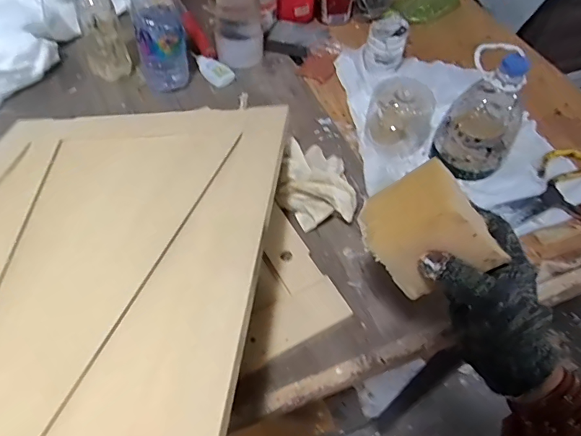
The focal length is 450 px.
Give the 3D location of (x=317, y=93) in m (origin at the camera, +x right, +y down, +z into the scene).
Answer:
(0.044, -0.205, 0.733)

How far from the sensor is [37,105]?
67.4 cm

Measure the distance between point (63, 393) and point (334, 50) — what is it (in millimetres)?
645

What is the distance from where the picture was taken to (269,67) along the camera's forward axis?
0.76m

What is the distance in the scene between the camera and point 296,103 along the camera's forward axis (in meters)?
0.72

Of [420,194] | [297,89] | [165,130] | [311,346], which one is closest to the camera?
[420,194]

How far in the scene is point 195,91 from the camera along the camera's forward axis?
2.367ft

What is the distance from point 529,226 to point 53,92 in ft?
2.37

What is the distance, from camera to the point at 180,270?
390 mm

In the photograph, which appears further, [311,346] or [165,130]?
[165,130]

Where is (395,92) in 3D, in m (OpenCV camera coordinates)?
(0.145, -0.174, 0.618)

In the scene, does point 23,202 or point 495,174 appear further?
point 495,174

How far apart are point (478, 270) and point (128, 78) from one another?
628 mm

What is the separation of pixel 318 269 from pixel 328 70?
391 millimetres

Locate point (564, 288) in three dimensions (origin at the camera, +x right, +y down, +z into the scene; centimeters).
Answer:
(33.3, 8.5, 54.0)

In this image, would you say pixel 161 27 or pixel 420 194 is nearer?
pixel 420 194

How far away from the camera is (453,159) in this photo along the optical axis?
61.4 cm

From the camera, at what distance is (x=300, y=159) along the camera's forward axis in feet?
1.91

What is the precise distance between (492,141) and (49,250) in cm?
52.6

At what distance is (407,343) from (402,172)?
0.816 ft

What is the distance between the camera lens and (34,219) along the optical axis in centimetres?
46.3

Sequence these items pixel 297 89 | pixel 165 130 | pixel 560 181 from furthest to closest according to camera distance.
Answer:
pixel 297 89 > pixel 560 181 > pixel 165 130

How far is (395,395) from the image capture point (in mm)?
1168
